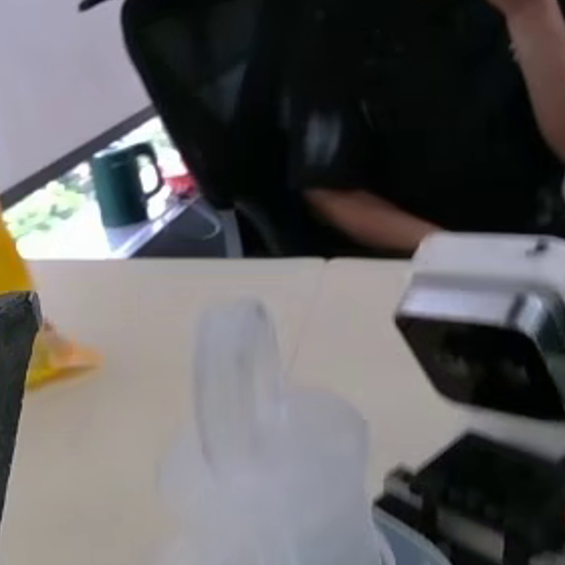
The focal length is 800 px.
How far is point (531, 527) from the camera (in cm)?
19.6
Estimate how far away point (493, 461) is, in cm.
21.9
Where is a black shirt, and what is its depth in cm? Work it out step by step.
Location: (410, 97)
Endpoints: (302, 57), (535, 124)
Size in the image = √((535 - 302)² + (124 - 57)²) = 242 px
Actual size ≈ 31.1 cm
Distance = focal length × actual size / size in the image = 800 × 31.1 / 242 = 102.8 cm
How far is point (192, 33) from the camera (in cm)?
110.1
